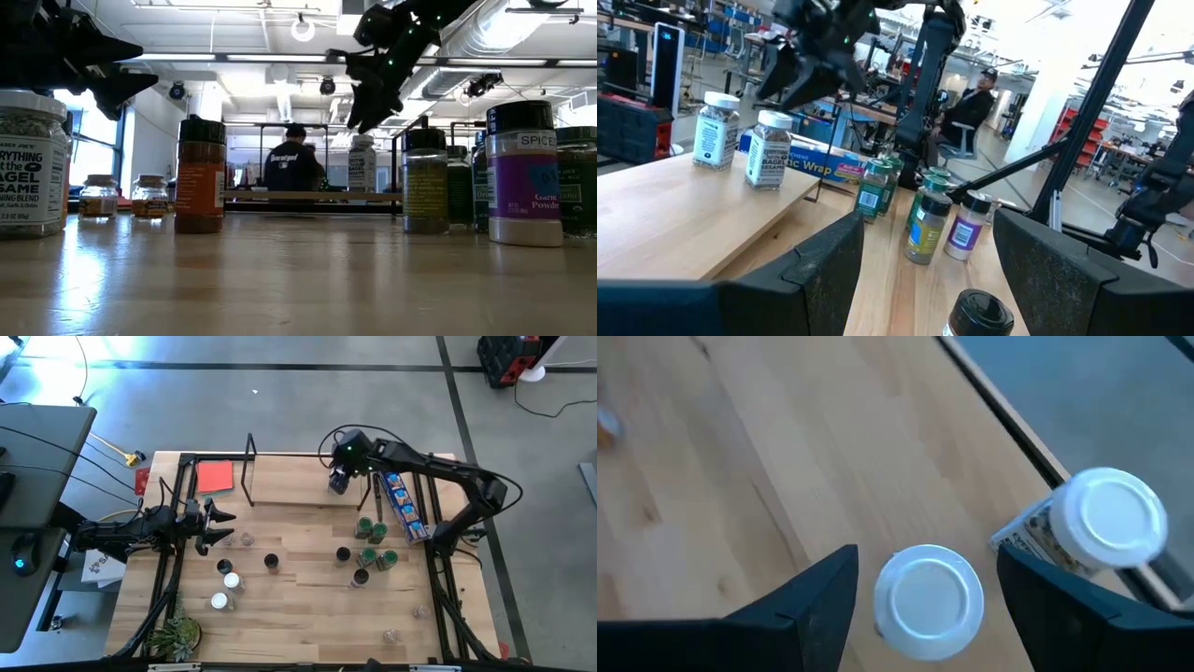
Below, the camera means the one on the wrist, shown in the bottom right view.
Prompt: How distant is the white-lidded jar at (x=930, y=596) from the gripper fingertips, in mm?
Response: 22 millimeters

